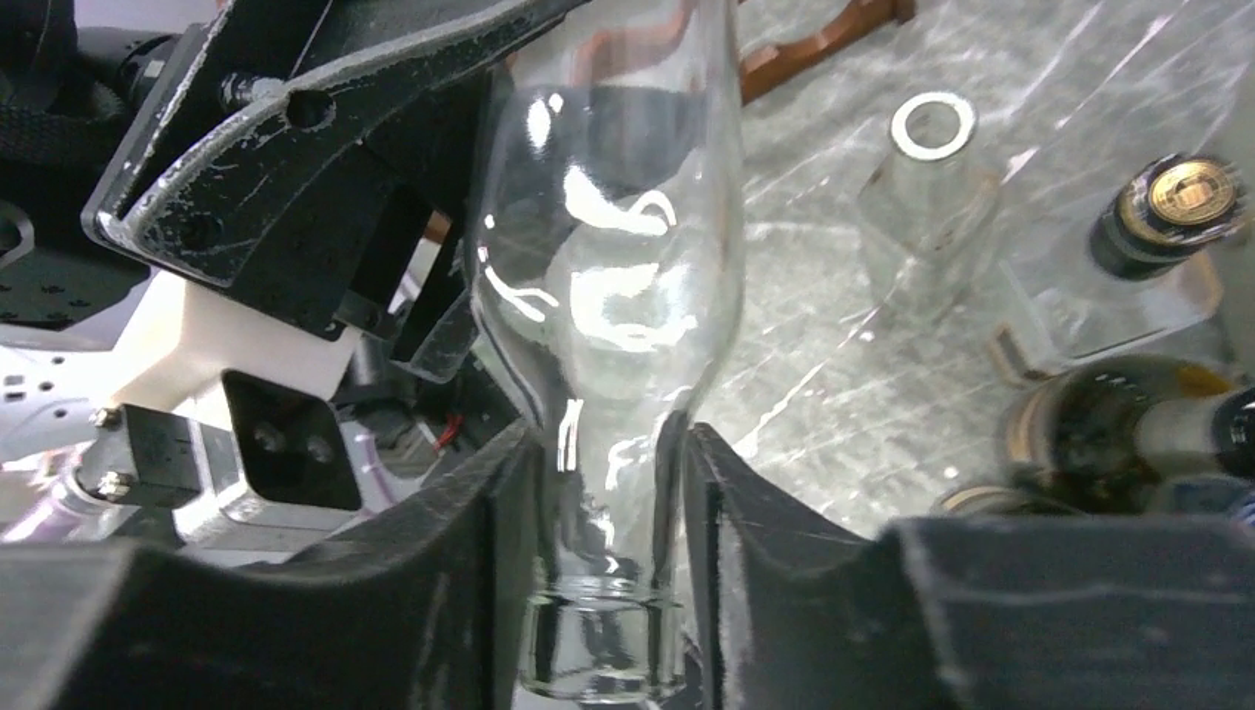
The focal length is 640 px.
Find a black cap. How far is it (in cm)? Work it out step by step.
Location: (1178, 207)
Edges: (1142, 172), (1188, 256)
Size in pixels = √((1188 - 1142)² + (256 - 172)²) = 96 px
Real size ≈ 2.9 cm
Distance = focal length × real size / size in pixels = 640 × 2.9 / 96 = 19.3 cm
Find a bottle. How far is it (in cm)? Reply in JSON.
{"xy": [1122, 284], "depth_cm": 23.4}
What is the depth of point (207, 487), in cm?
15.2
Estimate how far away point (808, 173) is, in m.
0.516
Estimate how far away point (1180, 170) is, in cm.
18.8
